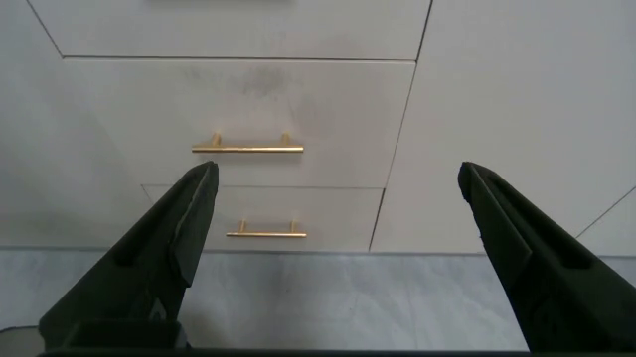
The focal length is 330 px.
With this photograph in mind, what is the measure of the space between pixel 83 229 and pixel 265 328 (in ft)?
1.408

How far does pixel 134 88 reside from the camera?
392 mm

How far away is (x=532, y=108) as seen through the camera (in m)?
0.421

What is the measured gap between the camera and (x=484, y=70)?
0.376 meters

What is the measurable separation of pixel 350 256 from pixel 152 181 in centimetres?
44.2

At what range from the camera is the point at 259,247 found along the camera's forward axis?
2.430 ft

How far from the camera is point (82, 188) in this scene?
55.7 centimetres

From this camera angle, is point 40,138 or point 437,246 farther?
point 437,246

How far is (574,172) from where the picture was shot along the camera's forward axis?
53.0cm

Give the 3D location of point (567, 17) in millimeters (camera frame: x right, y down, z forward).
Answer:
(253, -162, 327)

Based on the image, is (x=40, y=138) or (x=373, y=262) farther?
(x=373, y=262)

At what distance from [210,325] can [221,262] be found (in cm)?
13.5

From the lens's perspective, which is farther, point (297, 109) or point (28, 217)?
point (28, 217)

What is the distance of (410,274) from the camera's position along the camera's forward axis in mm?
718

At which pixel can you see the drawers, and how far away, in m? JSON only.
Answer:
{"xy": [248, 109], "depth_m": 0.417}

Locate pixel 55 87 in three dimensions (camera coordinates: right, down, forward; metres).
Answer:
(-0.319, -0.109, 0.391)

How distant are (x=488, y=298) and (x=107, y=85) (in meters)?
0.775

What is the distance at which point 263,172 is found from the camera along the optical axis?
0.520 meters
